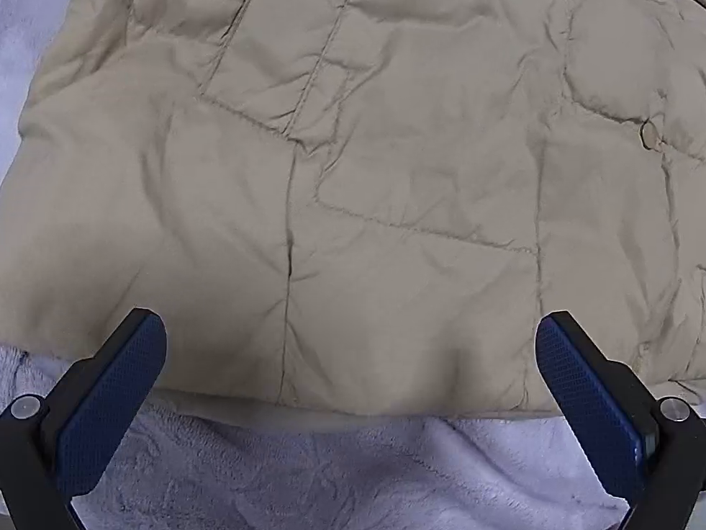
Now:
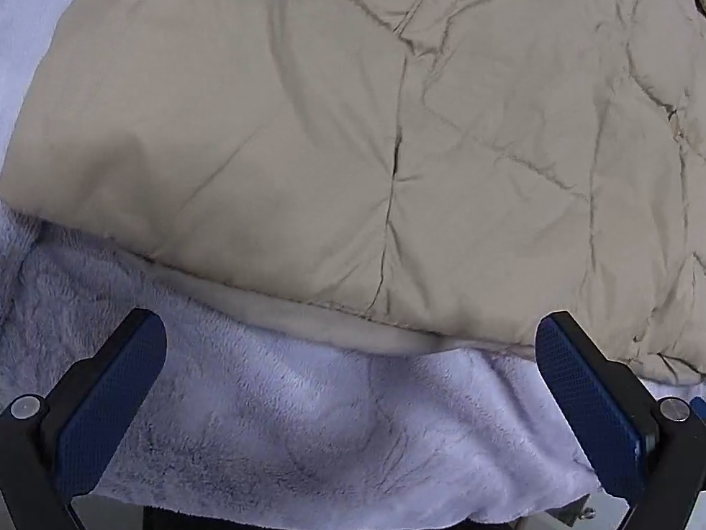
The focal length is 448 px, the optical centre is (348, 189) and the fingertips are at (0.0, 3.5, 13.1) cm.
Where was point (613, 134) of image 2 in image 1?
[556, 174]
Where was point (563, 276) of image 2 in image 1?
[501, 341]
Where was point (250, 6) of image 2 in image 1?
[126, 159]
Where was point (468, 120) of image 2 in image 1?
[369, 205]
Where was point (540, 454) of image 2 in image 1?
[526, 503]
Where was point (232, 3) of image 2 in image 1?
[113, 158]
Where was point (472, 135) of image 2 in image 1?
[375, 219]
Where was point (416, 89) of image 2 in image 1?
[307, 188]
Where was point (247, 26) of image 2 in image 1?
[128, 176]
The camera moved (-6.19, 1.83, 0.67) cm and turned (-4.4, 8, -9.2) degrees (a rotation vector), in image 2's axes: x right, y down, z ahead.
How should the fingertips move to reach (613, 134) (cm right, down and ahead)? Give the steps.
Match in image 1: (556, 174)
Lens distortion: too large to triangulate
Depth by eye ≈ 19.1 cm
Right of the camera ≈ 13.0 cm
Down from the camera ≈ -2.7 cm
Offset = (right, down, depth) - fingertips = (13.0, -2.7, 19.1) - (0.0, 3.5, 13.1) = (13.0, -6.2, 6.0) cm
Would the fingertips close on that exact spot? no
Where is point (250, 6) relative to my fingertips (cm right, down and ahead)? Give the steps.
Match in image 1: (126, 159)
Lens distortion: too large to triangulate
Depth by eye ≈ 12.3 cm
Right of the camera ≈ -2.9 cm
Down from the camera ≈ -5.4 cm
Offset = (right, down, depth) - fingertips = (-2.9, -5.4, 12.3) - (0.0, 3.5, 13.1) = (-2.9, -8.9, -0.8) cm
Would the fingertips close on that exact spot? no
